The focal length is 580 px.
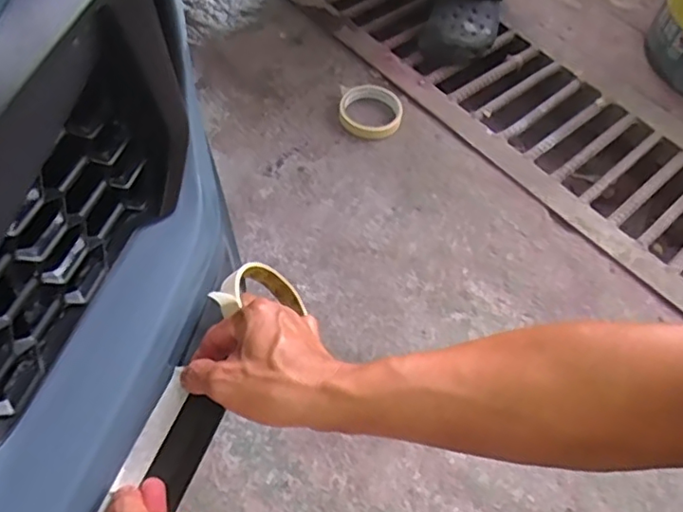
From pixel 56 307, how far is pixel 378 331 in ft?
1.243

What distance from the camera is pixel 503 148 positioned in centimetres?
82.8

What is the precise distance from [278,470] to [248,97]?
0.532 meters

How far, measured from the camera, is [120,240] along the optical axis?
421 millimetres

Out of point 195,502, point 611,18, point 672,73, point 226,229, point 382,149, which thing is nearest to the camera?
point 226,229

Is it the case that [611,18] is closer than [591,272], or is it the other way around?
[591,272]

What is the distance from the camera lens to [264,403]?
36.3 cm

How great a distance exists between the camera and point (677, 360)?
11.63 inches

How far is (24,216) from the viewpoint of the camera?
338 mm

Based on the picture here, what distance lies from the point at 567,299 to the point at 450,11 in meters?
0.492

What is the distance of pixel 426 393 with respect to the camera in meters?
0.344

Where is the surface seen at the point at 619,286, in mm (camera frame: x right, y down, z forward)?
(353, 39, 737)

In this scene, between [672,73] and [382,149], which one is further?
[672,73]

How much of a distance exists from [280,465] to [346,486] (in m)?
0.071

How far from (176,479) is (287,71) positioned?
64.9 cm

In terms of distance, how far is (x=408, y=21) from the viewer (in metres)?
0.957

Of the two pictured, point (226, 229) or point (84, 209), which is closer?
point (84, 209)

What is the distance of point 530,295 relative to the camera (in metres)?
0.723

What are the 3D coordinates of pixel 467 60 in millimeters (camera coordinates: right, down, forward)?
(198, -309, 917)

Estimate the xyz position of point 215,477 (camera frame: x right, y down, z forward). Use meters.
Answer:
(-0.126, 0.222, 0.583)

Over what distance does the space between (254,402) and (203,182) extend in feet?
0.600

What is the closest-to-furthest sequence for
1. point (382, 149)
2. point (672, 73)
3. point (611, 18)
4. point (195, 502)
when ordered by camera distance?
point (195, 502) < point (382, 149) < point (672, 73) < point (611, 18)

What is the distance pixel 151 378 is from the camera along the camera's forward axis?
0.423m
